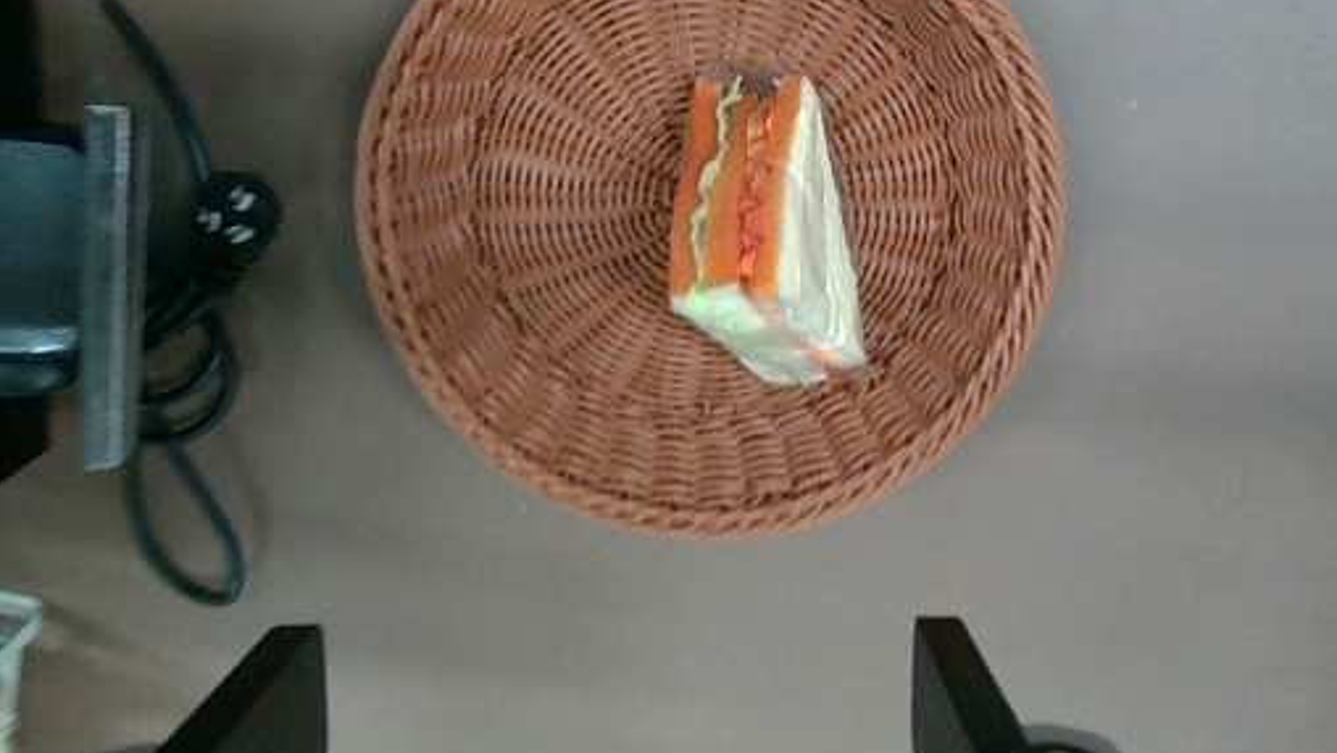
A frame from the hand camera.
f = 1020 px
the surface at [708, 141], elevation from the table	5.7 cm
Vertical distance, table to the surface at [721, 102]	4.3 cm
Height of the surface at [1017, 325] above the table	5.7 cm
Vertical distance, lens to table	46.1 cm
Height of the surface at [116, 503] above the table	0.0 cm
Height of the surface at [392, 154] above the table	4.5 cm
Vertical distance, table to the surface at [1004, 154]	4.0 cm
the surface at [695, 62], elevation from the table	1.7 cm
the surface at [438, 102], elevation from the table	3.3 cm
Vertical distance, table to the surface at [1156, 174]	0.0 cm
